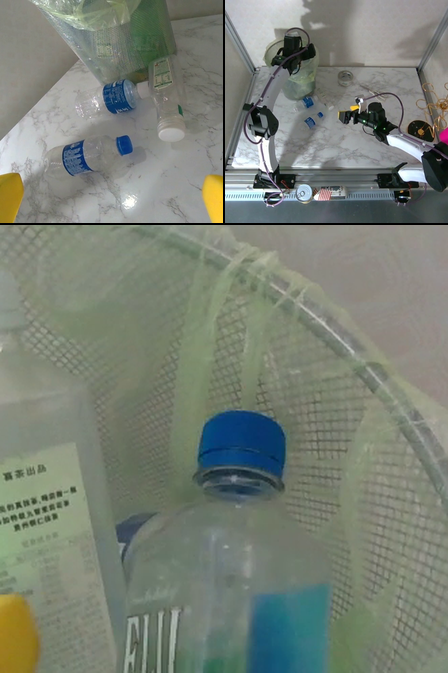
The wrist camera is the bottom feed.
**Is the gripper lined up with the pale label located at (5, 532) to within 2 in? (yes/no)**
no

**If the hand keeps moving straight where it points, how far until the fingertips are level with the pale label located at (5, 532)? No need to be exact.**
2 in

